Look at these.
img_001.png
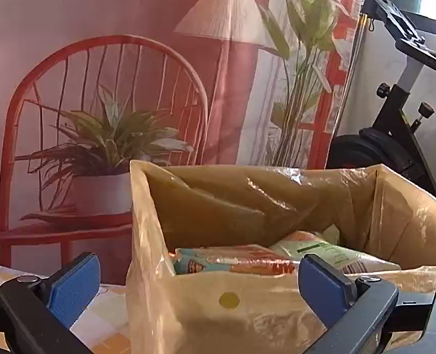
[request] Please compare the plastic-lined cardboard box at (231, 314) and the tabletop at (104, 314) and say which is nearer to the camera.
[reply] plastic-lined cardboard box
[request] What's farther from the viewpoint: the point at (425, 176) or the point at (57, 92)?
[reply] point at (425, 176)
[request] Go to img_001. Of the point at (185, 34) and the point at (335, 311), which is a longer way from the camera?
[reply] point at (185, 34)
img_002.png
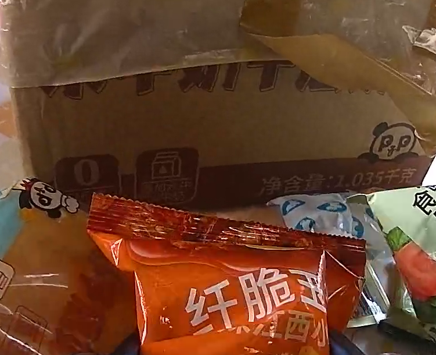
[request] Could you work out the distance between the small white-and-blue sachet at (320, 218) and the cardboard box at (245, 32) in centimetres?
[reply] 11.1
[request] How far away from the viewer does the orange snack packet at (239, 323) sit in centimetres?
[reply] 11.8
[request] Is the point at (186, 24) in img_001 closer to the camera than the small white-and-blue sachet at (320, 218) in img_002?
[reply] no
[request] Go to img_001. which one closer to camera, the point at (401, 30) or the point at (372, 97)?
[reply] point at (401, 30)
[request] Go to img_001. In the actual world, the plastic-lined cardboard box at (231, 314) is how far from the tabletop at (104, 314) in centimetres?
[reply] 31.1
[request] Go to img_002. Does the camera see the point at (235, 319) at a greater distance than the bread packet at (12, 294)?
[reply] no
